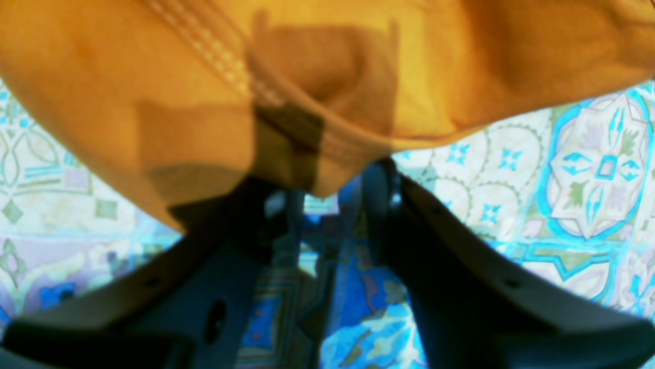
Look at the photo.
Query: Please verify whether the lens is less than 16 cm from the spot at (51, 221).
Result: yes
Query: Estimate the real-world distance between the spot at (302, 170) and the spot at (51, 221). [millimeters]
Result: 101 mm
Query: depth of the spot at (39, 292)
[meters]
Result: 0.110 m
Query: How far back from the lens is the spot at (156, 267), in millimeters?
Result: 61 mm
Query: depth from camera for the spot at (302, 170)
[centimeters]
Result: 9.0 cm
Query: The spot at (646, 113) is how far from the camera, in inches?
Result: 5.0 in
